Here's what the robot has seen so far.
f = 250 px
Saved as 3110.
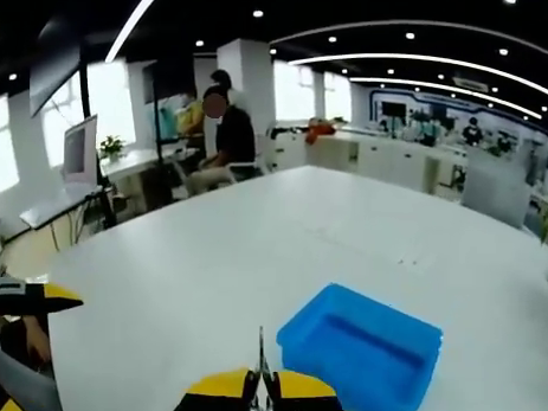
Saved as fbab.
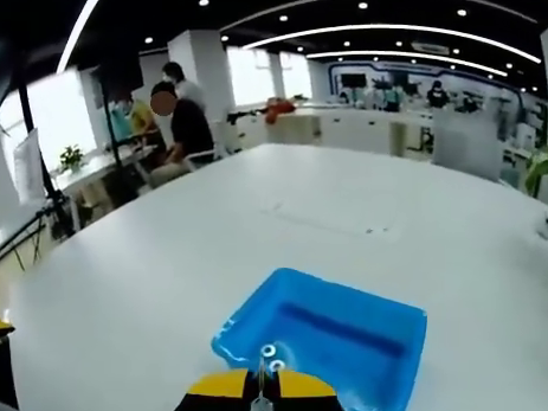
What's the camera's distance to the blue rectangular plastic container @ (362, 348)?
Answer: about 0.211 meters
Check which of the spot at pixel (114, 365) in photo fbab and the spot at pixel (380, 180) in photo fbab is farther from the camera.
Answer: the spot at pixel (380, 180) in photo fbab
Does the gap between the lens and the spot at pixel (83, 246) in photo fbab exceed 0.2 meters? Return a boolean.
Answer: true
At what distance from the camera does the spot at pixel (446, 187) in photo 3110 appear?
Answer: about 3.526 meters
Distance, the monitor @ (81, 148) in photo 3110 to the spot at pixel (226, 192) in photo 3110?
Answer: about 0.548 meters
